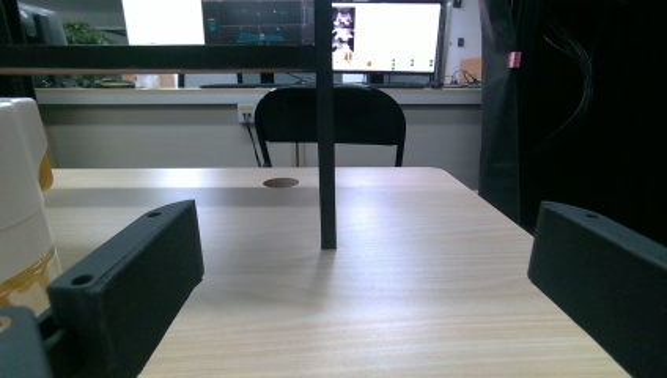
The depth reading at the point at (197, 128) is 1.33 meters.
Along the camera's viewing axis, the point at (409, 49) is 1.78 meters out.
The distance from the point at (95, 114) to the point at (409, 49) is 1.48 meters.
